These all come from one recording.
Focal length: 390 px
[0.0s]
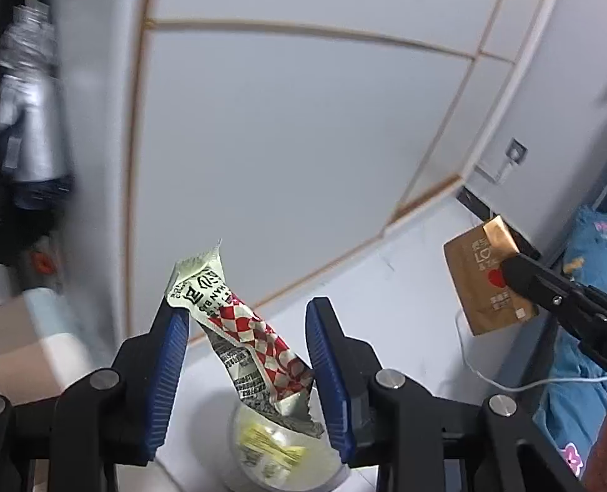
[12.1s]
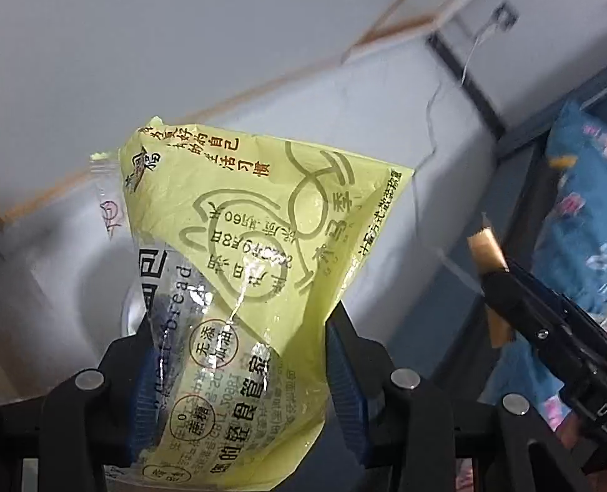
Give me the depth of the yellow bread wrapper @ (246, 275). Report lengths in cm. 10.4 cm
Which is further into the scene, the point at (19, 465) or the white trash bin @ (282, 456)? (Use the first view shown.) the white trash bin @ (282, 456)
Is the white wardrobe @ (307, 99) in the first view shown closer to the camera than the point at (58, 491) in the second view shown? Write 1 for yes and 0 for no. 0
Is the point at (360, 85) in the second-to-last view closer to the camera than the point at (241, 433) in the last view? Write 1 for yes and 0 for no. 0
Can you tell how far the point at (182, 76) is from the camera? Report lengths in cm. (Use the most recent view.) 40.0 cm
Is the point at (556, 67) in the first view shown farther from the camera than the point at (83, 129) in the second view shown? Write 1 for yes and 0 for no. 1
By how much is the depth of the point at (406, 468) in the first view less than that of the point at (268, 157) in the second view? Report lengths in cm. 6.0 cm
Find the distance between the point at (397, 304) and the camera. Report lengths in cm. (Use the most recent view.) 81.5 cm
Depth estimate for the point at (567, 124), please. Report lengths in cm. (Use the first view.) 122.0 cm
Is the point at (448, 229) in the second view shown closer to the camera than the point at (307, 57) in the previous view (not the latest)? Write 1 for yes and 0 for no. 0
